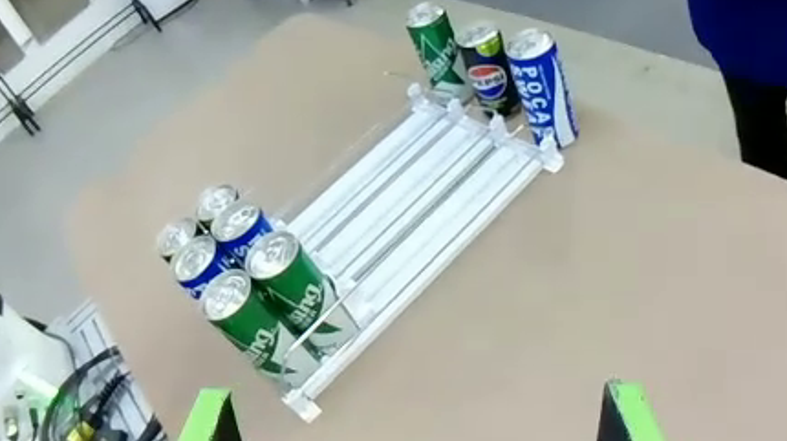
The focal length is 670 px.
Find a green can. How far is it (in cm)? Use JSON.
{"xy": [431, 35], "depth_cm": 76.8}
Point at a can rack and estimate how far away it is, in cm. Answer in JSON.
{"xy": [390, 220], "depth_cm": 73.3}
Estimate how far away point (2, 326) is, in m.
0.834
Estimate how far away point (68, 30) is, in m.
3.835
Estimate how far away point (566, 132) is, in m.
0.720
